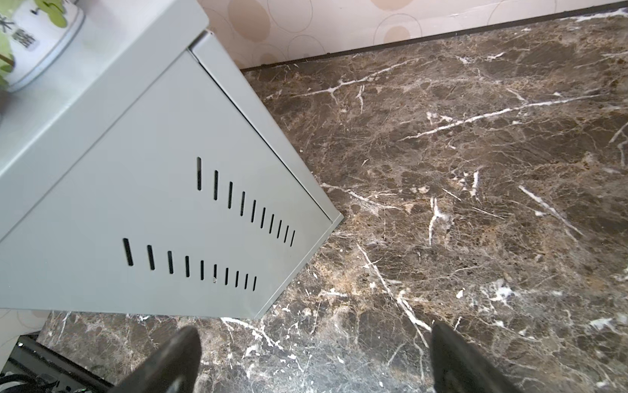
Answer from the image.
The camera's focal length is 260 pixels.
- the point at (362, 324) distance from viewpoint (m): 0.363
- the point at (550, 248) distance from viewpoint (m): 0.321
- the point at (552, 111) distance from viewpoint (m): 0.380
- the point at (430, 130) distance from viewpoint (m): 0.438
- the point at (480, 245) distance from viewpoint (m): 0.349
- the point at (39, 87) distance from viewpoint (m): 0.153
